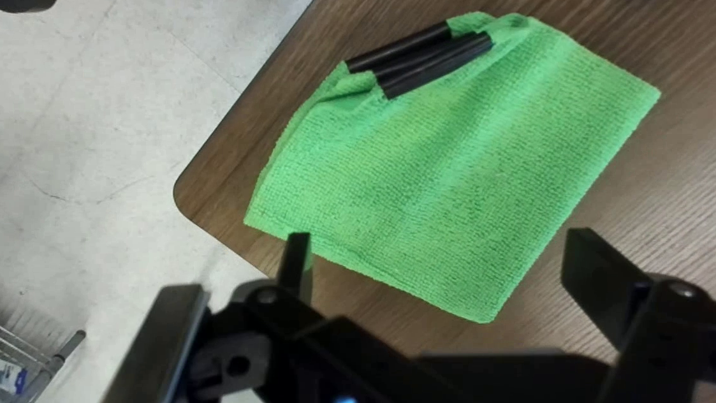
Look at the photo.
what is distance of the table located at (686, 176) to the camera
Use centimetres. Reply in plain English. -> I'd estimate 24.1 cm.
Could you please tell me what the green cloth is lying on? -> The brown wood-grain table
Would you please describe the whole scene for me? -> A bright green cloth lies on a brown wood-grain table with a rounded corner, and a dark clip-like or finger-like object grips or rests on one corner of the cloth. Black gripper parts are visible along the bottom of the view. A pale floor can be seen beyond the table, with part of a metal rack or basket at the lower left.
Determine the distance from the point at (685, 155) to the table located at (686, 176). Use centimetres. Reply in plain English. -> 1.2 cm or so.
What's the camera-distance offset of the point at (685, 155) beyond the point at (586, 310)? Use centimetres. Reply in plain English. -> 9.0 cm more distance.
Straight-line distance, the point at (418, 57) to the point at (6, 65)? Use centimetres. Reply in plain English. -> About 104.3 cm apart.
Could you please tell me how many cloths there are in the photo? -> One cloth
